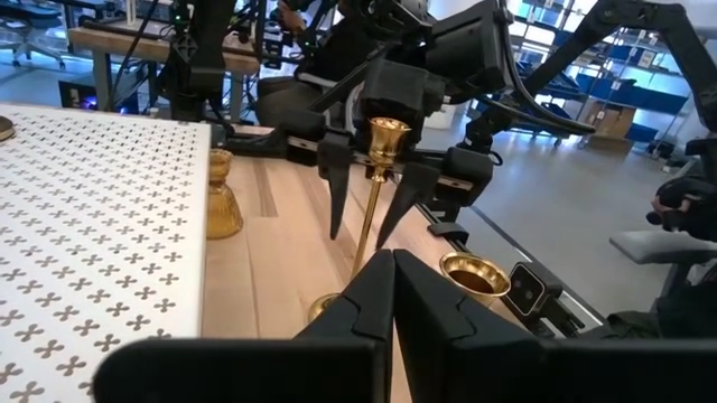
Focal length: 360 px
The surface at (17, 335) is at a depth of 13 centimetres.
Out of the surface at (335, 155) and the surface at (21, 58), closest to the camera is the surface at (335, 155).
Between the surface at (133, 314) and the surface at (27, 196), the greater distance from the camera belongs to the surface at (27, 196).
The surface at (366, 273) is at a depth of 9 centimetres.
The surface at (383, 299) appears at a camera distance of 7 centimetres.
